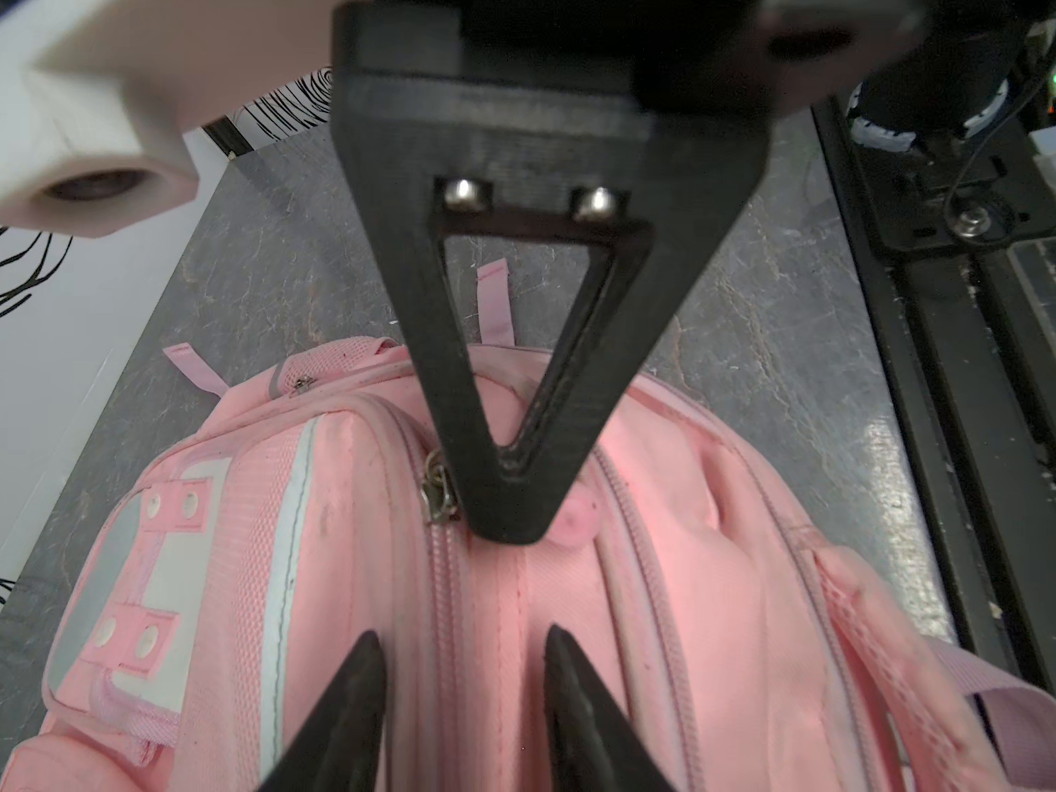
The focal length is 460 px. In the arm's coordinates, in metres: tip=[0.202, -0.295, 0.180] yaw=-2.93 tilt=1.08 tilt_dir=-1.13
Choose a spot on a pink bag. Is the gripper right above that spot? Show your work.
Pink bag: pixel (271, 545)
Where the gripper would land: (463, 653)
Offset right in the picture ~ -0.060 m
Offset up in the picture ~ 0.027 m
Picture right, in the arm's axes = (cos(yaw), sin(yaw)) = (cos(-2.93), sin(-2.93)) = (-0.978, -0.210)
Picture up, in the arm's axes = (-sin(yaw), cos(yaw)) = (0.210, -0.978)
Move = offset right * picture right + offset up * picture up = -0.060 * (-0.978, -0.210) + 0.027 * (0.210, -0.978) = (0.064, -0.014) m
Target = tip + move = (0.202, -0.295) + (0.064, -0.014) = (0.266, -0.309) m
Distance to move = sqrt(0.064**2 + (-0.014)**2) = 0.066 m
Lined up (within 0.02 m)? 0.066 >= 0.02, so no
